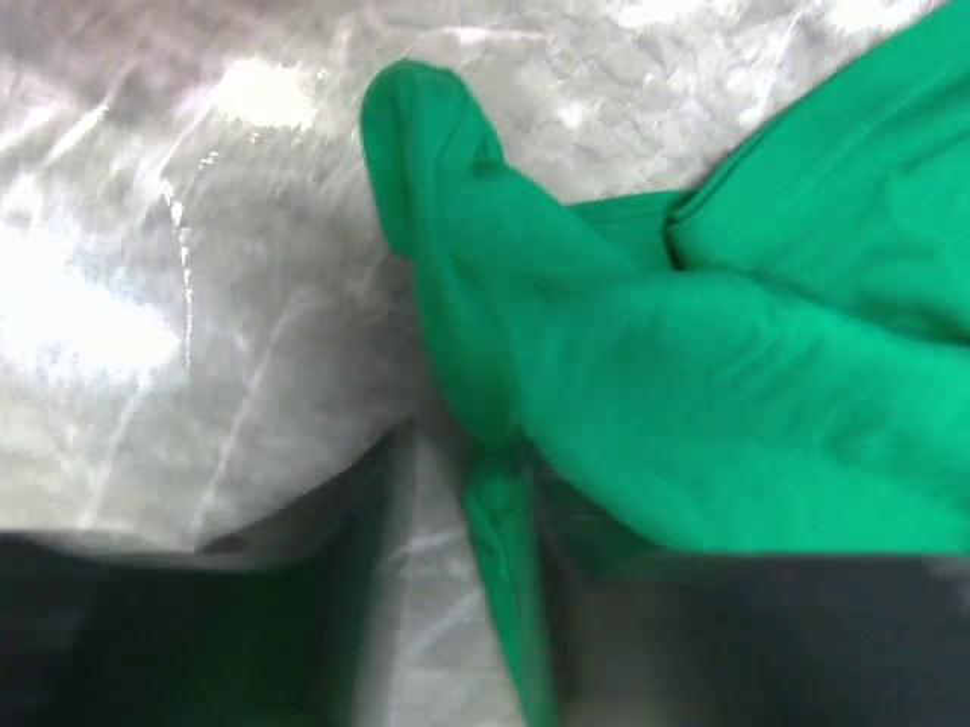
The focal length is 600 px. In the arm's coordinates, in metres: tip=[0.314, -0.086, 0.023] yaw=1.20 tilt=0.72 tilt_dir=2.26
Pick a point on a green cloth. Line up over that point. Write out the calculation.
Green cloth: at (732, 356)
Going straight down, the gripper lands at: (443, 421)
Gap right in the picture: about 0.083 m
Gap up in the picture: about 0.014 m
Picture right, in the arm's axes = (cos(yaw), sin(yaw)) = (cos(1.20), sin(1.20)) = (0.362, 0.932)
Picture up, in the arm's axes = (-sin(yaw), cos(yaw)) = (-0.932, 0.362)
Move = gap right * picture right + gap up * picture up = 0.083 * (0.362, 0.932) + 0.014 * (-0.932, 0.362) = (0.017, 0.082) m
Target = tip + move = (0.314, -0.086) + (0.017, 0.082) = (0.331, -0.004) m
Length of the move = sqrt(0.017^2 + 0.082^2) = 0.084 m
Lined up already (within 0.02 m)? 0.084 >= 0.02, so no
